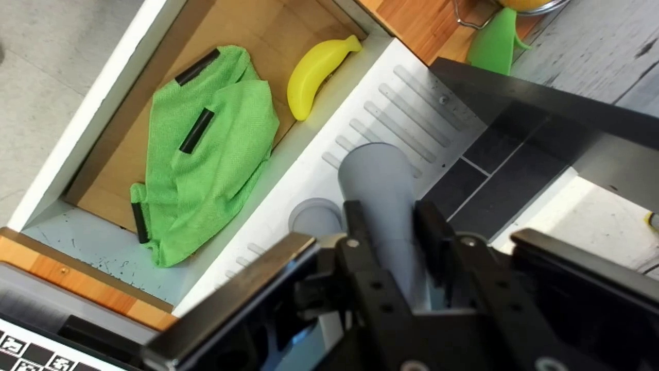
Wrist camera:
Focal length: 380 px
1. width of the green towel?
Approximately 11.4 cm.
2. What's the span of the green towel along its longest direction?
Approximately 22.5 cm.
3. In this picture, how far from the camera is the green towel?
Approximately 37.1 cm.
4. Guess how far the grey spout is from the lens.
Approximately 17.2 cm.
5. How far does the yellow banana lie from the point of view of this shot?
Approximately 37.1 cm.
